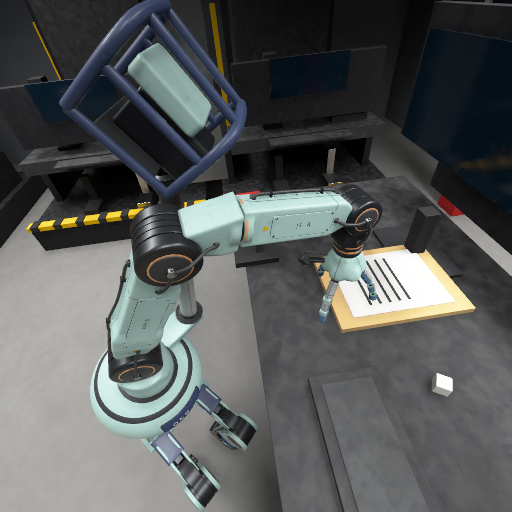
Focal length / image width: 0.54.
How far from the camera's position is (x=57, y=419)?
149.0 centimetres

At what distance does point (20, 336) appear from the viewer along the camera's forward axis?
188.3cm

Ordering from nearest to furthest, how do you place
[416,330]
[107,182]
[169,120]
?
[169,120] < [416,330] < [107,182]

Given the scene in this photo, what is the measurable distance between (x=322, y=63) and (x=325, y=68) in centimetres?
3.9

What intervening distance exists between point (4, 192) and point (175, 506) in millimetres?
3139

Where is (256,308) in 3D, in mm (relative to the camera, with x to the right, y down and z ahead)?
(2, 168, 922)

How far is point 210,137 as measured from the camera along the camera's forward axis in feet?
1.677

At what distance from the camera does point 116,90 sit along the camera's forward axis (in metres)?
1.973

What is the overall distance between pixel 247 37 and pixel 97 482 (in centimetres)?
327.3

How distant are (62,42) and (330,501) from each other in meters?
3.530

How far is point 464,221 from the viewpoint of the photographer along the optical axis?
237.4 cm

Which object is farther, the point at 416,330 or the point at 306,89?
the point at 306,89

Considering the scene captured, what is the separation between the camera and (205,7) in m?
3.136

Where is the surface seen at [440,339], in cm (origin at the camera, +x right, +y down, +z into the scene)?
(51.1, 23.1, 79.9)

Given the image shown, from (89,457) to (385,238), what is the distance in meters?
1.646

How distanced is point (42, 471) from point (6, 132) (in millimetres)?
4140

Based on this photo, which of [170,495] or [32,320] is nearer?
[170,495]

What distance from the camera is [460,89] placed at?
2.362ft

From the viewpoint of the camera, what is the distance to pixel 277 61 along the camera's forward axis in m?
1.886

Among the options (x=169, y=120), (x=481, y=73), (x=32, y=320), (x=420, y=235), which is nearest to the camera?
(x=169, y=120)

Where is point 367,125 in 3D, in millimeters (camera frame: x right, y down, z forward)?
(857, -1003, 2216)

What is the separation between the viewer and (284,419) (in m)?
0.683

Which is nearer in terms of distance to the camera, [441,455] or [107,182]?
[441,455]
